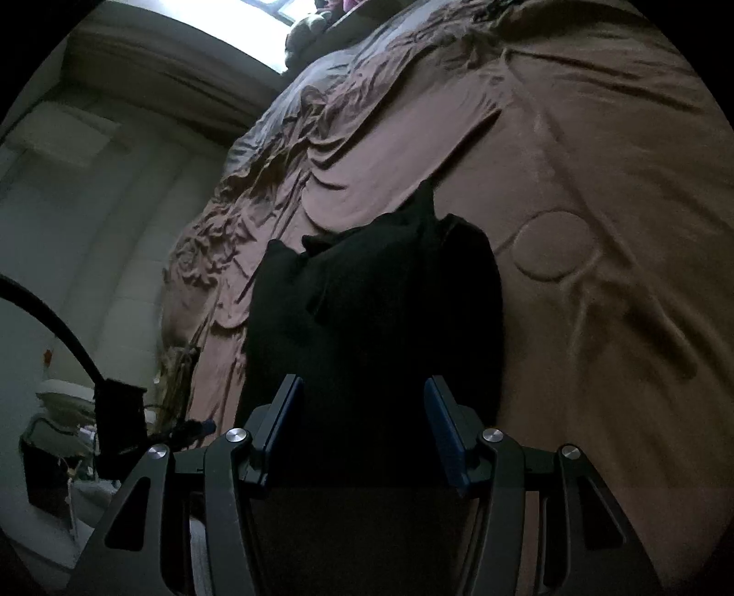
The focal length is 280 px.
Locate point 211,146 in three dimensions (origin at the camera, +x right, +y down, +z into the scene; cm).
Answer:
(-99.9, -109.7, 154.8)

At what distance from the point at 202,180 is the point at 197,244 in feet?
2.791

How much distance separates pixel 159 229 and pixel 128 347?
65.5cm

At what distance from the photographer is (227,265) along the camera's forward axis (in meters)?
0.831

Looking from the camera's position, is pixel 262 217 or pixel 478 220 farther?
pixel 262 217

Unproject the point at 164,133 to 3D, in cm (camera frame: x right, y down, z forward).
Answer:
(-125.1, -113.0, 129.3)

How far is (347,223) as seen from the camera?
425mm

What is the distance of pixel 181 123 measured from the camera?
1325mm

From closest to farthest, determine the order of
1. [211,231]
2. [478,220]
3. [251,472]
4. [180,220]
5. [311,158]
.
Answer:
[251,472] < [478,220] < [311,158] < [211,231] < [180,220]

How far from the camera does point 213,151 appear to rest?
5.121 ft

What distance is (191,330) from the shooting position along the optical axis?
859 millimetres

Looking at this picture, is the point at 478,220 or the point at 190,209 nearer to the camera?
the point at 478,220

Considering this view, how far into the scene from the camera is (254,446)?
79 millimetres

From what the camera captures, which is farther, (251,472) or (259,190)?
(259,190)

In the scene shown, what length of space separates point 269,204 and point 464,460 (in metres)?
0.796

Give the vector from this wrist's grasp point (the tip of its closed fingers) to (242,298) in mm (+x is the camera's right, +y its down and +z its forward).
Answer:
(-269, -63, 503)

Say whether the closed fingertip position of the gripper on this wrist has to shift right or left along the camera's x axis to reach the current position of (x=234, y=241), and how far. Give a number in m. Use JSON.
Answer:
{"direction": "left", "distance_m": 0.391}

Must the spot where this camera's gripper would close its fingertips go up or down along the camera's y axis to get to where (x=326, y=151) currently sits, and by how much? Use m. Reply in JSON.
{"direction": "up", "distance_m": 0.387}

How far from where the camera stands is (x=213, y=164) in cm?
155.9

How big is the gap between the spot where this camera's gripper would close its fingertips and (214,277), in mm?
910

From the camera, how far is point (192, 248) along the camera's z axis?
96.0 cm

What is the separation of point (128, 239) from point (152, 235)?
0.146m

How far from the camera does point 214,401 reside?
1.789ft

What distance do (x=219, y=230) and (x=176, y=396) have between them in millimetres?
585

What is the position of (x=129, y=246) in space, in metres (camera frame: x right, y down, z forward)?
(-1.210, -0.332, 1.152)

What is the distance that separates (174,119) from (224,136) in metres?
0.397

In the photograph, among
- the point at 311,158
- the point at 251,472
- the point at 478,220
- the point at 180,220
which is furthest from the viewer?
the point at 180,220
